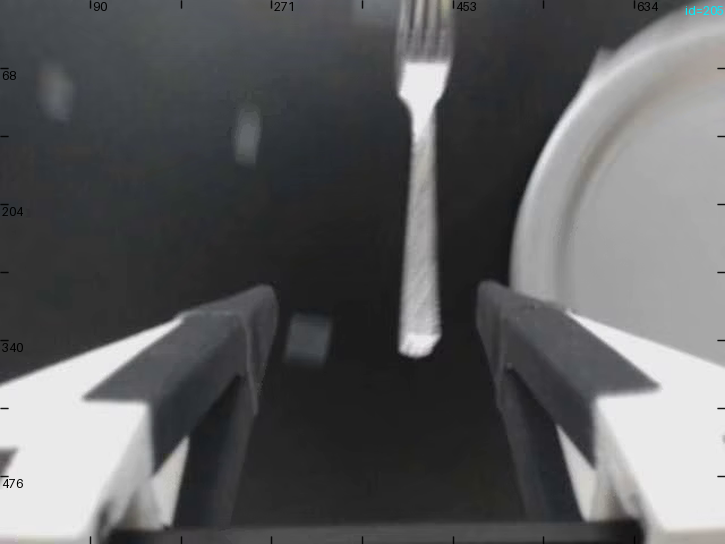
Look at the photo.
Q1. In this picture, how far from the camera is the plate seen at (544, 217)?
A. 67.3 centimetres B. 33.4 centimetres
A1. B.

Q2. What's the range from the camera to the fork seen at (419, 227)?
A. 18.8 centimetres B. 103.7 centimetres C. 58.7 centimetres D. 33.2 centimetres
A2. D.

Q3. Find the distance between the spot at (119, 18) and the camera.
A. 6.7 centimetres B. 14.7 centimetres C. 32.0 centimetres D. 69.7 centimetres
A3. C.

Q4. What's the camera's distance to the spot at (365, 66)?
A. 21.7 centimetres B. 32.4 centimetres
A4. B.

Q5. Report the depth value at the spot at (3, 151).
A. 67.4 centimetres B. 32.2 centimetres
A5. B.

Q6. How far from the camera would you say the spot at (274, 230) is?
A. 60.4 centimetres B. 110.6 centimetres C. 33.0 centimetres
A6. C.

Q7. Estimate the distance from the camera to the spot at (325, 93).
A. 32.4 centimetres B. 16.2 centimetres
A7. A.

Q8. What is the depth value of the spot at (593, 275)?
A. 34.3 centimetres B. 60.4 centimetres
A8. A.

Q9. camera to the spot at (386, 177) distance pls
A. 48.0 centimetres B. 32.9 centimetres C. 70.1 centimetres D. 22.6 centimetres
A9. B.

